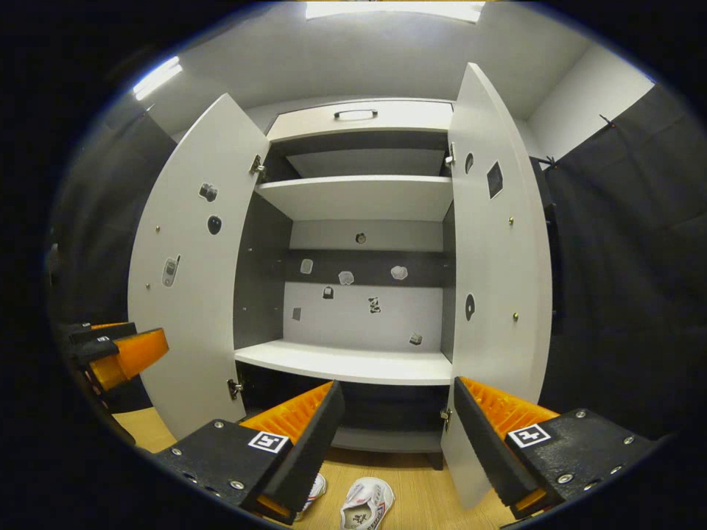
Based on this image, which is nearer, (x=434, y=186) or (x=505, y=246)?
(x=505, y=246)

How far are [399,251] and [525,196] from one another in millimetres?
562

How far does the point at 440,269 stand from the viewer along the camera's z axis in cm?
68.3

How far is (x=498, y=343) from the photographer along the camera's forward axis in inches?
7.46

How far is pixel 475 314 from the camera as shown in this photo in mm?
275

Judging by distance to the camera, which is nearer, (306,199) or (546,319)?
(546,319)

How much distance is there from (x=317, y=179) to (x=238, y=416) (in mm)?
668

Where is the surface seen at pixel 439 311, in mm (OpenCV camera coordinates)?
(254, 160, 660)

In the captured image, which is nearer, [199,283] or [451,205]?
[199,283]

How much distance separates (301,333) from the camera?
28.50 inches

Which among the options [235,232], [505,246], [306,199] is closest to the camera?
[505,246]

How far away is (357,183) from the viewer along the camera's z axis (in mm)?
514

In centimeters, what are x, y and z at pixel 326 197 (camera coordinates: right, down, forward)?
(-7.5, -20.0, 59.9)

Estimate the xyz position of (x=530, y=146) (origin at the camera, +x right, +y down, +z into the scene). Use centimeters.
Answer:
(147.9, -122.7, 137.7)

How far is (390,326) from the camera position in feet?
2.233

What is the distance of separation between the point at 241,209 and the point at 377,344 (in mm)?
566

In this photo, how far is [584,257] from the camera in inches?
24.63

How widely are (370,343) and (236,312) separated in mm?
402

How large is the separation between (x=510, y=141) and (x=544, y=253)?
0.137 meters

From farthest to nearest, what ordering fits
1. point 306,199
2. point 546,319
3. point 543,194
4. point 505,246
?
point 543,194 > point 306,199 > point 505,246 > point 546,319

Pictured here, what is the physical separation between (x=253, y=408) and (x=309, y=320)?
1.198ft

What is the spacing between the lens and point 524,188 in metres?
0.154

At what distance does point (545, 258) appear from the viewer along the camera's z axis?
13.6 centimetres
